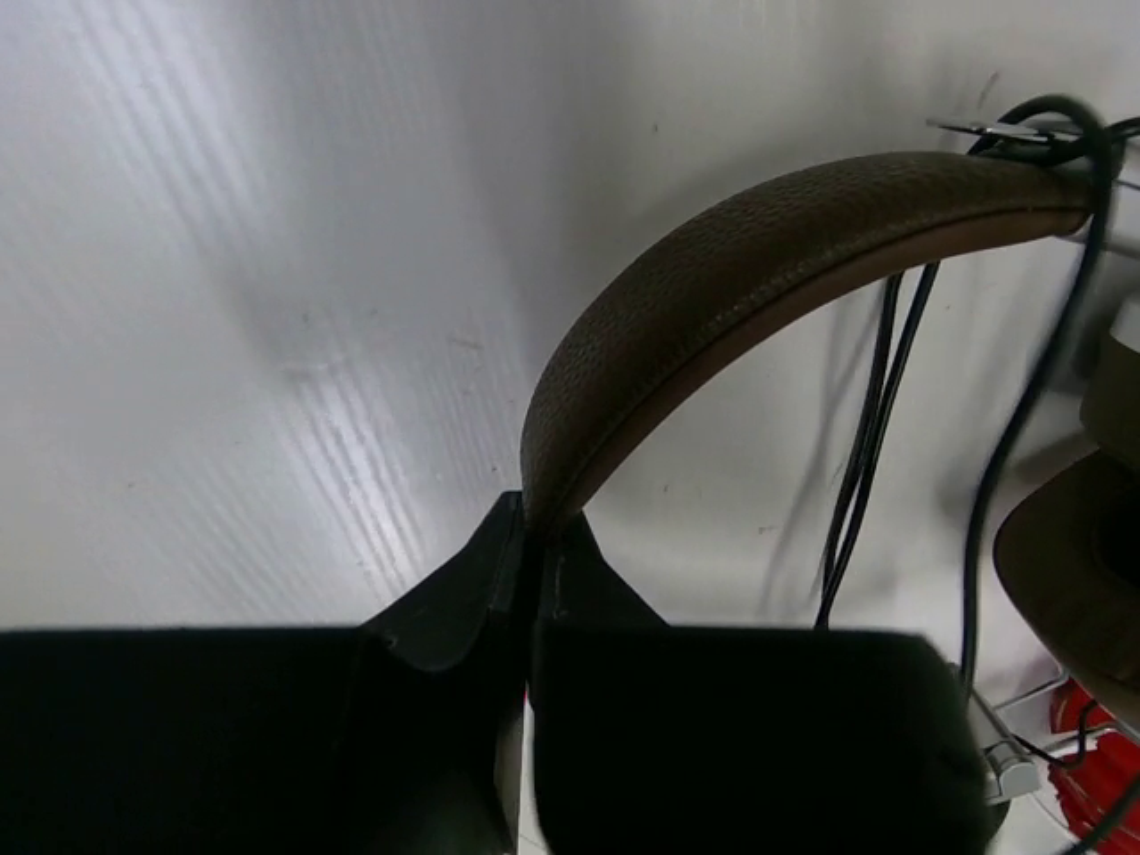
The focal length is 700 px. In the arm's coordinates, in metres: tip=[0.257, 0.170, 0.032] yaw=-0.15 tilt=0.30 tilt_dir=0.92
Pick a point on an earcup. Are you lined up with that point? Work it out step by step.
Earcup: pixel (1078, 554)
Where the gripper would land: (530, 446)
Gap right in the image: about 0.130 m
Gap up in the image: about -0.021 m
Image right, in the arm's axes = (cos(yaw), sin(yaw)) = (cos(-0.15), sin(-0.15)) = (0.989, -0.149)
Image up, in the arm's axes = (-sin(yaw), cos(yaw)) = (0.149, 0.989)
Move = gap right * image right + gap up * image up = 0.130 * (0.989, -0.149) + (-0.021) * (0.149, 0.989) = (0.125, -0.040) m
New position = tip + move = (0.257, 0.170) + (0.125, -0.040) = (0.382, 0.130) m
Distance to move = sqrt(0.125^2 + (-0.040)^2) = 0.131 m
Lined up (within 0.02 m)? 0.131 >= 0.02, so no
